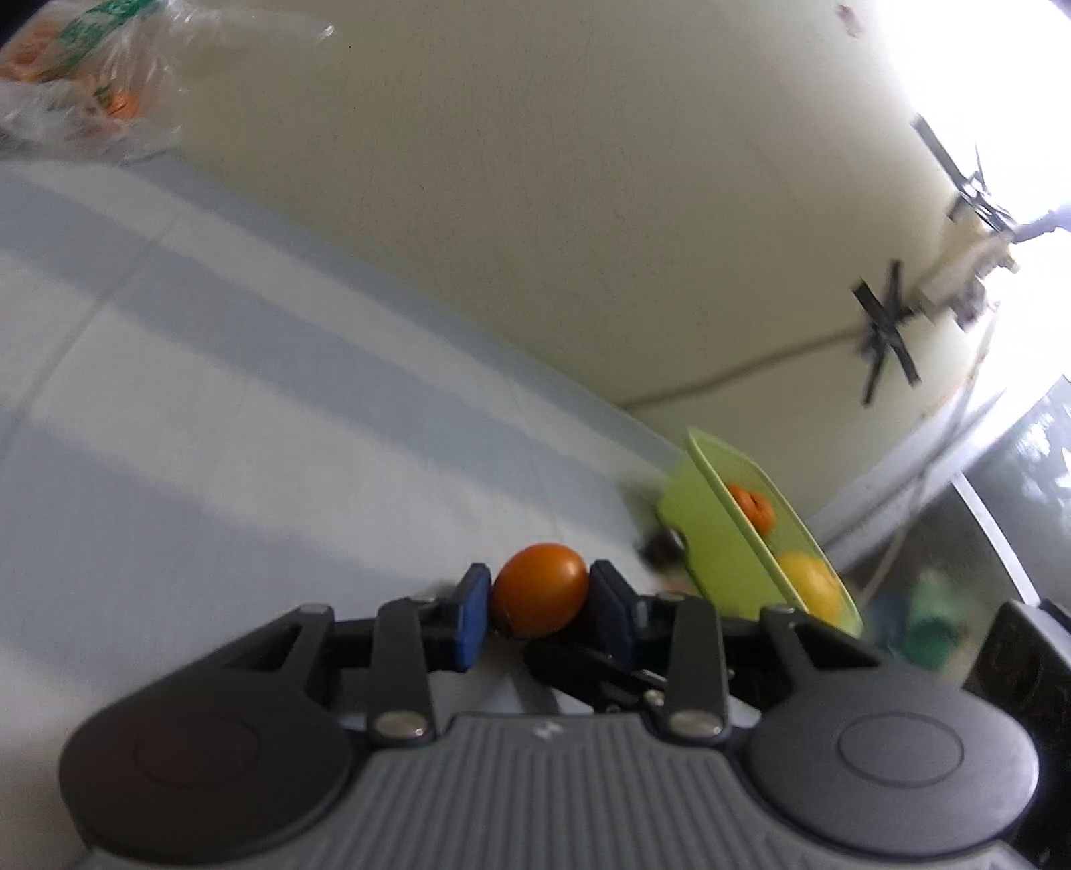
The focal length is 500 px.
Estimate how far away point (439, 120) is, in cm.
24.8
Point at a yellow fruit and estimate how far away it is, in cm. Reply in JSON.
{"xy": [808, 575], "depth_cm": 28.3}
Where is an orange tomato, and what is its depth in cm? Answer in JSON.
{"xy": [541, 590], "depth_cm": 13.6}
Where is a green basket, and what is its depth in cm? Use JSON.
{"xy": [734, 569], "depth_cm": 26.8}
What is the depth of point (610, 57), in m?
0.235
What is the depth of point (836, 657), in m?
0.072
